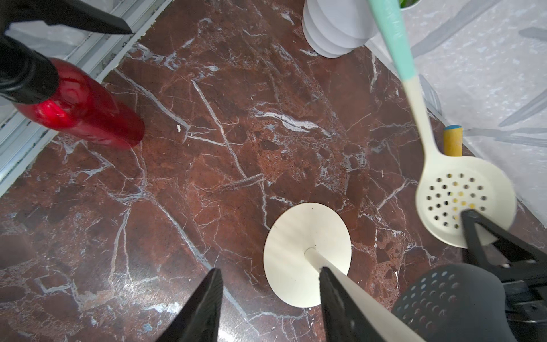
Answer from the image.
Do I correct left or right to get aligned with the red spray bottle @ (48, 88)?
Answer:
Going by the photo, left.
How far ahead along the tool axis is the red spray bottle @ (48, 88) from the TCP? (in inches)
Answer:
Around 2.6 in forward.
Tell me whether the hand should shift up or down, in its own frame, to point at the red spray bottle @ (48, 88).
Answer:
Go up.
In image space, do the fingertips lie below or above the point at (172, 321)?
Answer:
The fingertips appear above the point at (172, 321) in the camera image.
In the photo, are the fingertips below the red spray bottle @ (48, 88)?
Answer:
Yes.
